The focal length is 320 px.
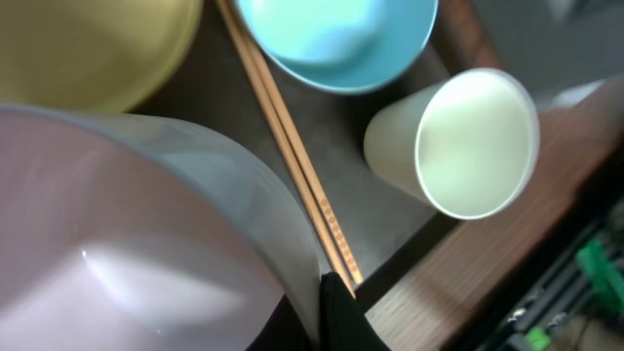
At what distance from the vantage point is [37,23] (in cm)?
17.3

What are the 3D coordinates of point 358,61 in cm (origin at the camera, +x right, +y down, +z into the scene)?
(3.0, -7.7, 21.3)

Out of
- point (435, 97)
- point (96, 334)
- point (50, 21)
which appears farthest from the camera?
point (50, 21)

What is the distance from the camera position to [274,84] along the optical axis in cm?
21.0

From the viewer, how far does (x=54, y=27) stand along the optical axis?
0.576 feet

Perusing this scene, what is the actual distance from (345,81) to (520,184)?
11.5cm

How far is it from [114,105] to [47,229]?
98 millimetres

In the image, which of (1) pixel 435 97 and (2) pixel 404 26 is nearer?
(1) pixel 435 97

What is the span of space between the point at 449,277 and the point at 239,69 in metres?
0.236

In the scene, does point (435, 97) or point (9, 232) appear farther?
point (435, 97)

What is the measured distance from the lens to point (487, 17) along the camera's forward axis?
0.798 ft

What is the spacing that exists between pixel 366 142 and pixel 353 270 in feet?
0.317

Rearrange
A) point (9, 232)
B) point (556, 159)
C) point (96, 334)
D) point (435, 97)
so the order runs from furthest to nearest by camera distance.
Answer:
point (556, 159)
point (435, 97)
point (96, 334)
point (9, 232)

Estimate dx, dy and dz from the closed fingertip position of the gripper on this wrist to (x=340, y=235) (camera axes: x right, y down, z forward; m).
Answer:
(0.020, 0.009, 0.137)

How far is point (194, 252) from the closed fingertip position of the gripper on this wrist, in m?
0.060

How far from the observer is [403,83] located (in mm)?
239

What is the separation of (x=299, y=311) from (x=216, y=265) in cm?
7.8

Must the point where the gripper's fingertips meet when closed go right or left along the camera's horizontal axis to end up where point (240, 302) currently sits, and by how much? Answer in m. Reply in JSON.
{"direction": "left", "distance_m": 0.030}

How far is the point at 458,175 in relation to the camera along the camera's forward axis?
0.653 feet

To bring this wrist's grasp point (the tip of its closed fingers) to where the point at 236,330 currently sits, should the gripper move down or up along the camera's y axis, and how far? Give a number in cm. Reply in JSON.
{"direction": "down", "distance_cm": 3.1}

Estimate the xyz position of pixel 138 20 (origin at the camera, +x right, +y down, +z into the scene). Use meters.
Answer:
(-0.104, -0.092, 0.186)

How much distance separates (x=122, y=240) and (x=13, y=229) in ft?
0.109

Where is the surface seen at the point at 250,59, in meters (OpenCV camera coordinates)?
(-0.042, -0.075, 0.205)

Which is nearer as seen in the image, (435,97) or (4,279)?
(4,279)

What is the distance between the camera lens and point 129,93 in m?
0.185

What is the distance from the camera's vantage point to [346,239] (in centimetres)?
23.9

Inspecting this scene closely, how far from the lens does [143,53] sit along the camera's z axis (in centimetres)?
18.8
